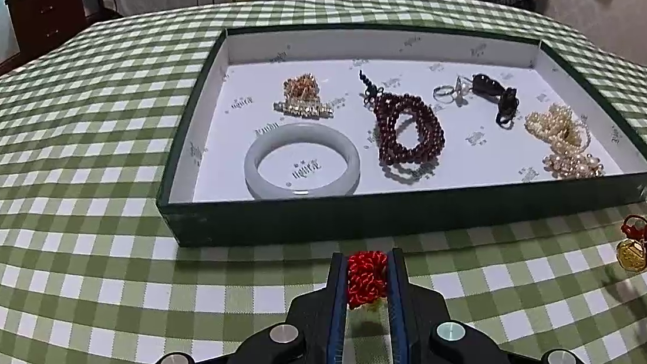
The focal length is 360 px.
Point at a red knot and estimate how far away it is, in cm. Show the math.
Pixel: (366, 279)
Opposite edges: (367, 305), (368, 250)
Size in pixels = sqrt((368 - 367)^2 + (305 - 250)^2) = 55 px
True size ≈ 2.0 cm
Depth = focal length * true size / size in pixels = 360 * 2.0 / 55 = 13.1 cm
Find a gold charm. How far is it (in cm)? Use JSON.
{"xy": [632, 255], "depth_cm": 15.7}
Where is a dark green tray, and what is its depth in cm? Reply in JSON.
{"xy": [393, 213], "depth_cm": 17.3}
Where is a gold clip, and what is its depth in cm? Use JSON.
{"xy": [302, 95], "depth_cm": 26.7}
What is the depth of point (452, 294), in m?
0.168
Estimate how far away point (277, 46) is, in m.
0.310
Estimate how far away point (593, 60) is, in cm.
44.1
